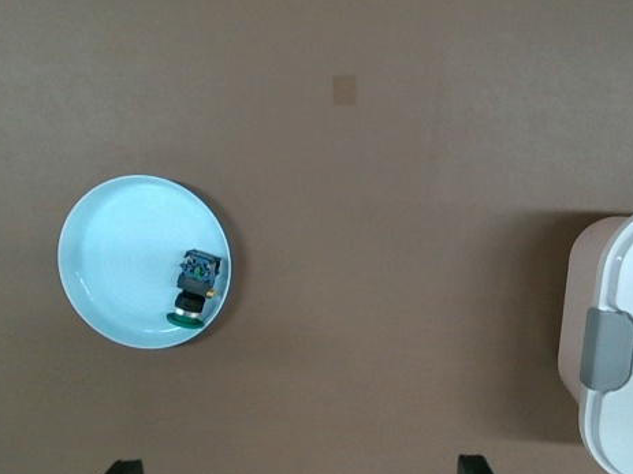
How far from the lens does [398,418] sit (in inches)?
22.66

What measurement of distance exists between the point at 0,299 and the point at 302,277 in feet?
1.113

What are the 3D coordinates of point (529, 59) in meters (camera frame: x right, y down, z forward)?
(0.211, -0.175, 0.522)

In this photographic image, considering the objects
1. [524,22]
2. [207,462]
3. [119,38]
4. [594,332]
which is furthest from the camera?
[207,462]

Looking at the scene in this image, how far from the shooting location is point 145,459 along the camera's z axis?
60.6 cm

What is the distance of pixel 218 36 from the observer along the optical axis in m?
0.544

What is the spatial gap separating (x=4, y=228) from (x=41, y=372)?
16.5 centimetres

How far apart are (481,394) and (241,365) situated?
26.7 centimetres

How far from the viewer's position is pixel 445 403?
56.9 centimetres

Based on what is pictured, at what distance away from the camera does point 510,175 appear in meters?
0.536

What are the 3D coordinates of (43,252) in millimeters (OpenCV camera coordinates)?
(-297, 17, 586)

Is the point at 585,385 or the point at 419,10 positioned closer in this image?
the point at 585,385

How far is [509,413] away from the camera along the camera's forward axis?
56.4 centimetres

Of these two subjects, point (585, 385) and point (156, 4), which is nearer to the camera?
point (585, 385)

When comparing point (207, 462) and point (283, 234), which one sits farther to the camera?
point (207, 462)

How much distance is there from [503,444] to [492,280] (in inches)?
7.40

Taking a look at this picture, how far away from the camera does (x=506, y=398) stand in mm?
563

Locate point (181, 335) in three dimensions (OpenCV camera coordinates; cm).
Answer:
(-14.5, 10.6, 56.9)

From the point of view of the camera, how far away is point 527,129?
530 millimetres

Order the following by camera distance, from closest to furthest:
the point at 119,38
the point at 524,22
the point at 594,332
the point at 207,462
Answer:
the point at 594,332 → the point at 524,22 → the point at 119,38 → the point at 207,462

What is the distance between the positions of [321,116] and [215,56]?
0.403 ft

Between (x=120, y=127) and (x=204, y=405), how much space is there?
0.313 metres

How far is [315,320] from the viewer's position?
571 millimetres
